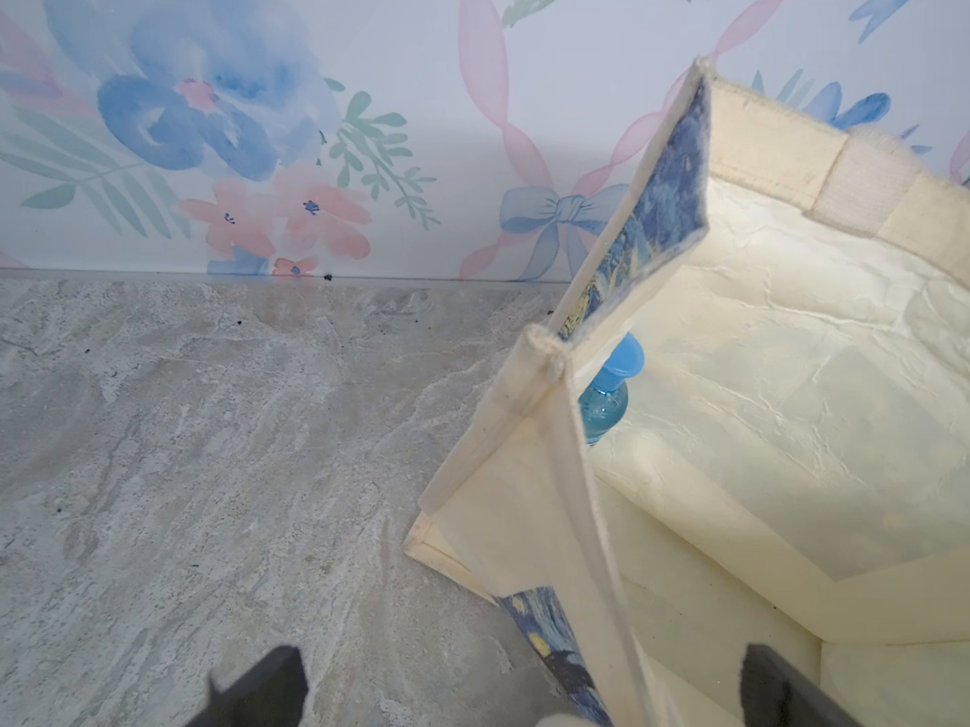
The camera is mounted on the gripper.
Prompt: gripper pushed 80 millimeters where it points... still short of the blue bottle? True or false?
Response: True.

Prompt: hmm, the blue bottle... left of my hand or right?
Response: Right.

